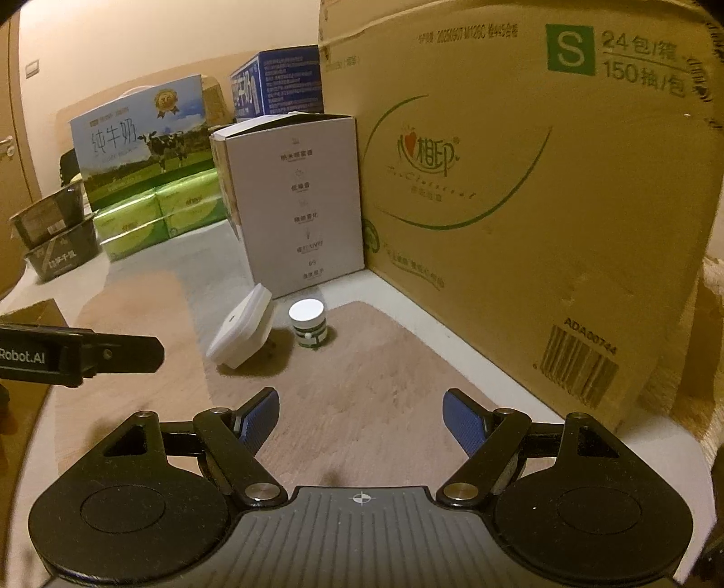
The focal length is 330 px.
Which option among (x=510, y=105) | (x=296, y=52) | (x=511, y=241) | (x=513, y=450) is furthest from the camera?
(x=296, y=52)

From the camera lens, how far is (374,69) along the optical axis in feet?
0.79

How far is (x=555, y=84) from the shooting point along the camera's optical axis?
12.5cm

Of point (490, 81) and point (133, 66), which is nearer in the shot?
point (490, 81)

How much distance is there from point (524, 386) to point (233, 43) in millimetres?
1940

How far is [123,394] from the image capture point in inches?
10.06

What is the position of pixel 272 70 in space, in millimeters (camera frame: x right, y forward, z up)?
(-112, 336, 306)

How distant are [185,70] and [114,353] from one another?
5.868 ft

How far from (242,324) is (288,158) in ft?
0.53

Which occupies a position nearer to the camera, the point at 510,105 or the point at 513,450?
the point at 513,450

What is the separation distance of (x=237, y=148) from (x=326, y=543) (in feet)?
0.99

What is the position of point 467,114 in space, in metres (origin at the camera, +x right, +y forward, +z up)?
(0.070, 0.187, 0.131)

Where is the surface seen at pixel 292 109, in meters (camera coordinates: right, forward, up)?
(-0.089, 0.378, 0.266)

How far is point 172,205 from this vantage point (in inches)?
20.42

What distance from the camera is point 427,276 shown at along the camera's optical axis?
302 millimetres

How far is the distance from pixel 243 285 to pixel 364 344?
183mm

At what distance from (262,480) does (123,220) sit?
0.61 m

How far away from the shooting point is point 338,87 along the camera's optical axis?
303mm

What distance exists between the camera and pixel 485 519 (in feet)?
0.16

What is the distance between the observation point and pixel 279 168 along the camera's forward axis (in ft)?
0.96

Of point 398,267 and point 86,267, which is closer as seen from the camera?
point 398,267

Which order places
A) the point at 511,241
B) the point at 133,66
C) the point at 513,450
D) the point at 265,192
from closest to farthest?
the point at 513,450 < the point at 511,241 < the point at 265,192 < the point at 133,66

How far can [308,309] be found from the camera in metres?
0.29
